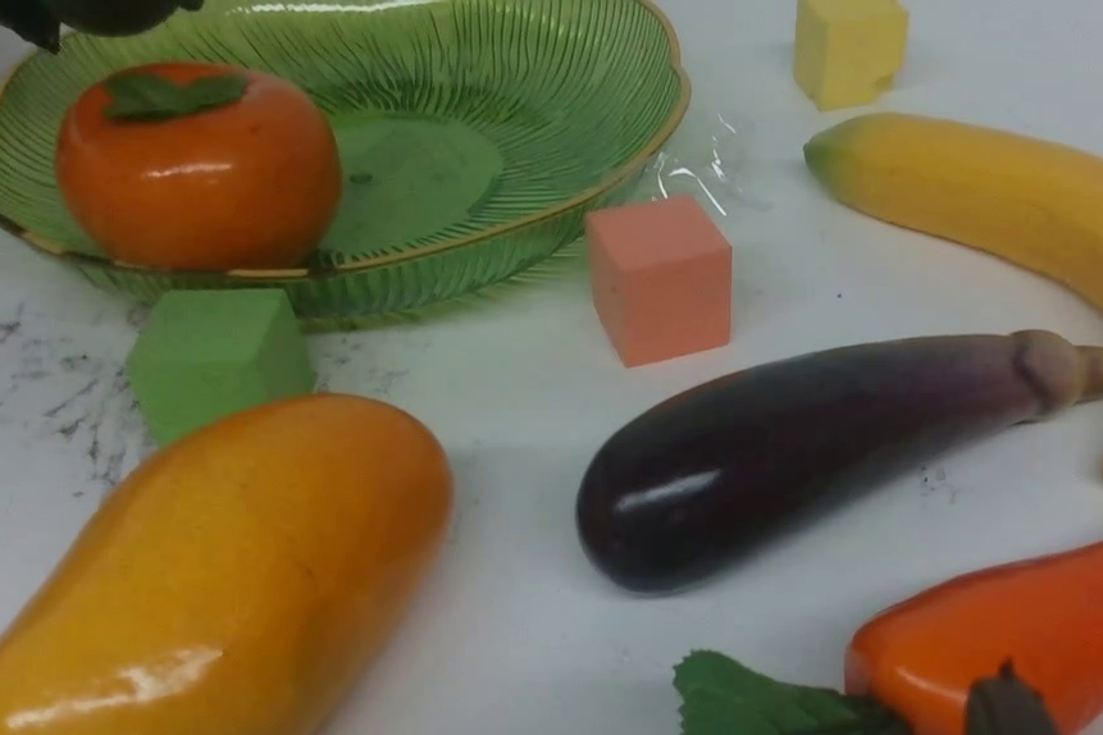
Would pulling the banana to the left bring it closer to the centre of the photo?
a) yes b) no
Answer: a
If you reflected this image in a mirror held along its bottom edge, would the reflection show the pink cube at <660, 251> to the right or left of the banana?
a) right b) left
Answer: b
